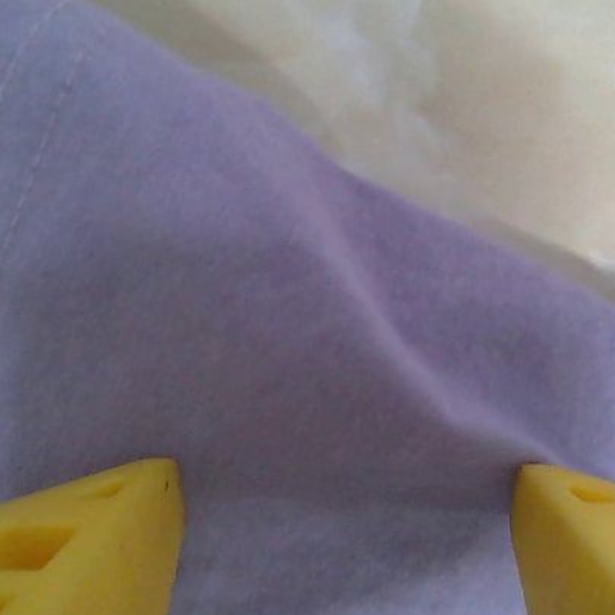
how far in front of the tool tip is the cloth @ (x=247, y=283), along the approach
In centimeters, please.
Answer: 1.6
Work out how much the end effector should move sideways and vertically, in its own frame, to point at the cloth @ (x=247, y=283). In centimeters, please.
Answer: left 1.6 and up 2.8
